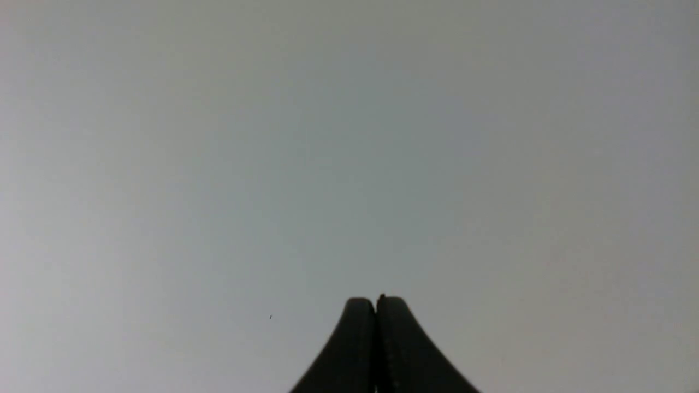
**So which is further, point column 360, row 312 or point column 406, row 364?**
Point column 360, row 312

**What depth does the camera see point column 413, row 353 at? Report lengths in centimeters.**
8.7 centimeters

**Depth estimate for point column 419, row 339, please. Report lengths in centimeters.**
9.3 centimeters

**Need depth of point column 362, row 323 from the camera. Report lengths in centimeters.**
9.9 centimeters

